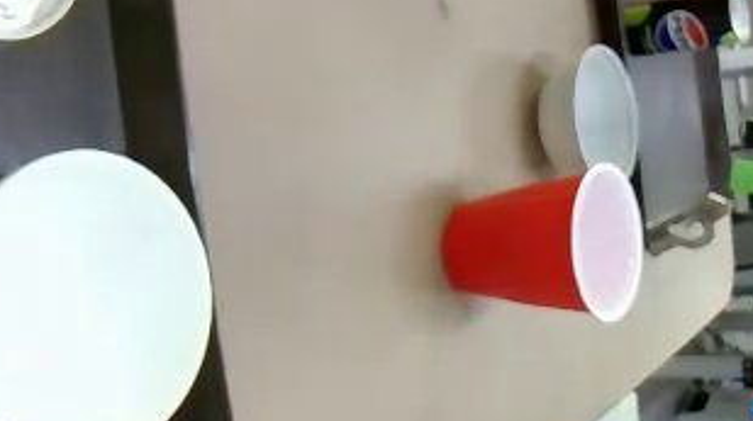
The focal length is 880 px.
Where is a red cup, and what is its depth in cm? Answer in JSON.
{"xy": [561, 242], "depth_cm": 52.4}
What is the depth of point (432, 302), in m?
0.591
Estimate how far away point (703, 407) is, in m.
2.975
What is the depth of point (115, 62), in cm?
40.3
